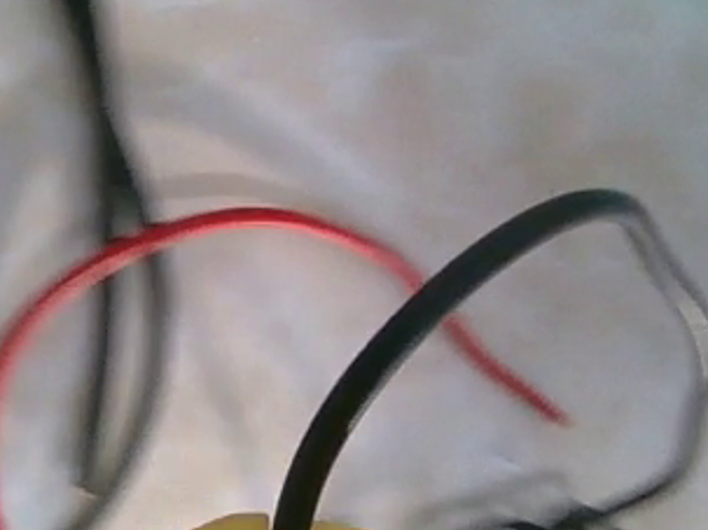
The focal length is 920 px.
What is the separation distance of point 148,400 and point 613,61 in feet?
0.46

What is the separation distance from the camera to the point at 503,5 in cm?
19.3

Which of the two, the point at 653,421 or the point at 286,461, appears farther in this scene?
the point at 653,421

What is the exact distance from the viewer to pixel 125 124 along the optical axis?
137 millimetres

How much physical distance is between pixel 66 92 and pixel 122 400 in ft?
0.16

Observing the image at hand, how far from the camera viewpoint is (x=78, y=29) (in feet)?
0.42

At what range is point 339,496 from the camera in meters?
0.18

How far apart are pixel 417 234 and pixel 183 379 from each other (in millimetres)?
59

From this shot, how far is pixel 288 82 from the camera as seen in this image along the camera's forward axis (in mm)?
157

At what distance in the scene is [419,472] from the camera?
0.659 ft

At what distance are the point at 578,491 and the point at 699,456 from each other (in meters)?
0.07

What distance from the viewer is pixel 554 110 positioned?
0.695ft

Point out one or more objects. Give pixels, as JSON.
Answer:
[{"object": "thin black cable", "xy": [421, 295]}]

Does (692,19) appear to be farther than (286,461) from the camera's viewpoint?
Yes

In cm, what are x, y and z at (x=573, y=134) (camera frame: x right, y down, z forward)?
(5.1, -3.1, 21.8)

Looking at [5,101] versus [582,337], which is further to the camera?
[582,337]

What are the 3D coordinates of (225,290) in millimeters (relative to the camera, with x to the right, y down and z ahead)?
(-22, 4, 156)

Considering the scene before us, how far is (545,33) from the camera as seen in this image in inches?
8.03
